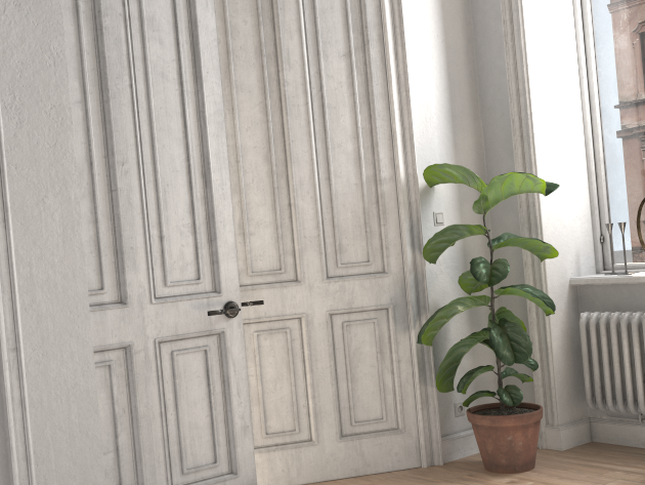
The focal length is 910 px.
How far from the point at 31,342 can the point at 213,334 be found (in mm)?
901

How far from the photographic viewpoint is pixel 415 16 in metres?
5.14

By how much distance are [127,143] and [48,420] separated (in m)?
1.24

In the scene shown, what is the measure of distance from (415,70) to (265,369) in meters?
1.85

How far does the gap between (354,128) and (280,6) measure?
756 mm

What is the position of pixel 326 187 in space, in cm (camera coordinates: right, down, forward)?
(2, -30, 489)

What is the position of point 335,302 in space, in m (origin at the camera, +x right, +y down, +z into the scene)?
(0.07, 0.32, 4.86)

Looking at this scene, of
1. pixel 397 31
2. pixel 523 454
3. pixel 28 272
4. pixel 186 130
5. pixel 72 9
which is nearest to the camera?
pixel 28 272

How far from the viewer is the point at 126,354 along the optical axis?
3.92 metres

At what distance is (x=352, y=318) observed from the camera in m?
4.91

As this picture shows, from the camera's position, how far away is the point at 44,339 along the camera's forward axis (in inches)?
144

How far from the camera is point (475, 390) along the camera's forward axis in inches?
207

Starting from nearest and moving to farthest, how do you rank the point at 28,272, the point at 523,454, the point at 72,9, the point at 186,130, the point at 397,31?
1. the point at 28,272
2. the point at 72,9
3. the point at 186,130
4. the point at 523,454
5. the point at 397,31

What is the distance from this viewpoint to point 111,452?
3.85 metres

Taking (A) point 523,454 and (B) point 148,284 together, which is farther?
(A) point 523,454

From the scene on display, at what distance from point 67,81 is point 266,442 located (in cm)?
213

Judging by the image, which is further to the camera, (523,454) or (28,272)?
(523,454)

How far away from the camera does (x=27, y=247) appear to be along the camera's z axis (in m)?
3.64

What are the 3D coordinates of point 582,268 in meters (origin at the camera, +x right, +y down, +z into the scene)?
(1.50, 0.15, 5.35)

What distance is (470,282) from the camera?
5055 mm

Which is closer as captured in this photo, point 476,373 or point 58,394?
point 58,394

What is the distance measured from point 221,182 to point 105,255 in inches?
27.3

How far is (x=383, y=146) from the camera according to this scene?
196 inches
